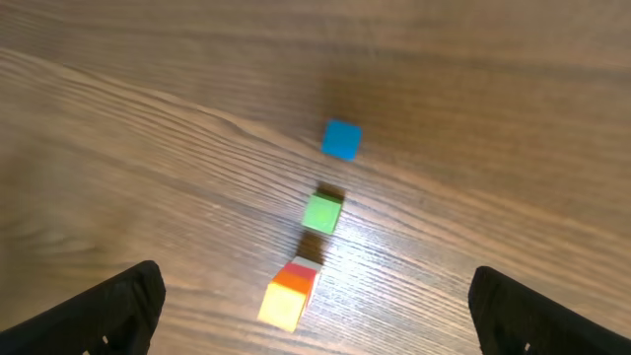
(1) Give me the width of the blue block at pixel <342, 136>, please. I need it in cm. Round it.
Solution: 3 centimetres
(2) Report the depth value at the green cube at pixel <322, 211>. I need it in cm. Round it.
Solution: 25 centimetres
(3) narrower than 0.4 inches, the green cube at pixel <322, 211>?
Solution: No
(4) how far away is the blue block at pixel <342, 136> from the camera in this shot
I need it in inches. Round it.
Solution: 10 inches
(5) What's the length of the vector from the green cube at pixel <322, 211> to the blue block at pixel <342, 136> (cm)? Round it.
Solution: 6 centimetres
